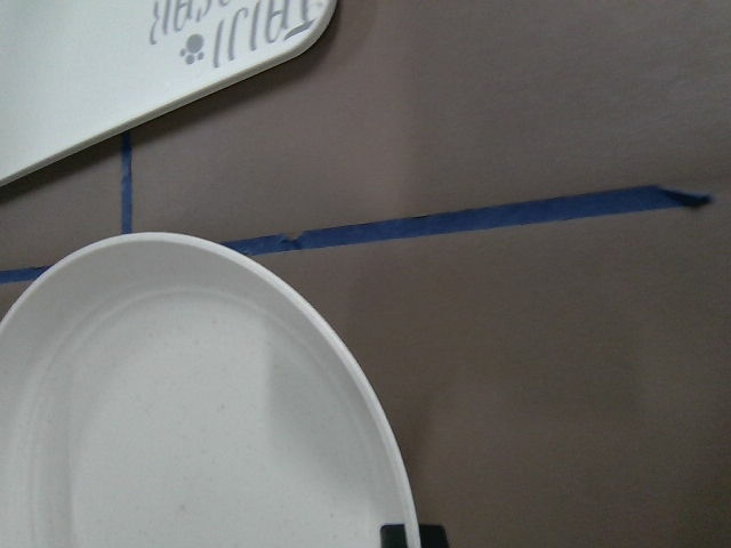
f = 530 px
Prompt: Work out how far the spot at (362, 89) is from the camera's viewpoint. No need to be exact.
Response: 27 centimeters

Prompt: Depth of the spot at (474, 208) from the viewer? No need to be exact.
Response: 24 centimeters

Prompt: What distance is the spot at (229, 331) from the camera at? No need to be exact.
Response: 20 centimeters

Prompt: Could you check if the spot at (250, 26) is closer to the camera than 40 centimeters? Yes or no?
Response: Yes

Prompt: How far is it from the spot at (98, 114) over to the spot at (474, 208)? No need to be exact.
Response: 27 centimeters

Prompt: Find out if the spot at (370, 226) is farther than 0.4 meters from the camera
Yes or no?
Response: No

